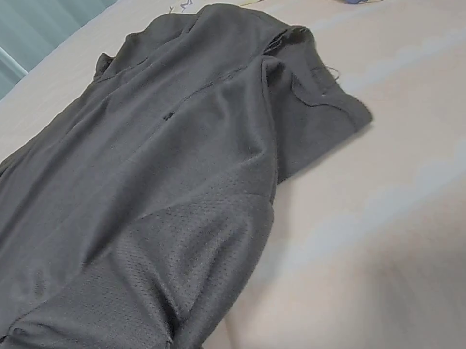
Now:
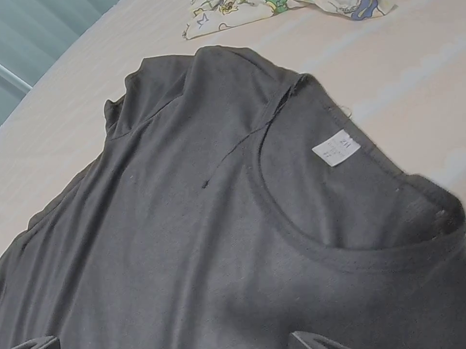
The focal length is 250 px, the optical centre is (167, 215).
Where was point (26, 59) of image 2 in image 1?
[28, 45]
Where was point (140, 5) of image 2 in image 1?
out of view
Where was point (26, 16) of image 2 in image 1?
[33, 1]
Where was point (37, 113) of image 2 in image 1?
[23, 96]
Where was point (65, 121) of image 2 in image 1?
[42, 103]
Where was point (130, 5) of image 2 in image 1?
out of view
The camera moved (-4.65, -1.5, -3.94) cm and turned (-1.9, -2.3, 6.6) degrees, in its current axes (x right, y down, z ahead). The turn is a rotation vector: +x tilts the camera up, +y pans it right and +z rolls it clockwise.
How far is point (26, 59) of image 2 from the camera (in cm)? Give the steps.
In image 1: (28, 45)
Lens distortion: too large to triangulate
Depth by eye ≈ 124.7 cm
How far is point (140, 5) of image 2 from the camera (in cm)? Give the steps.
In image 1: out of view, so can't triangulate
Depth by eye ≈ 61.9 cm
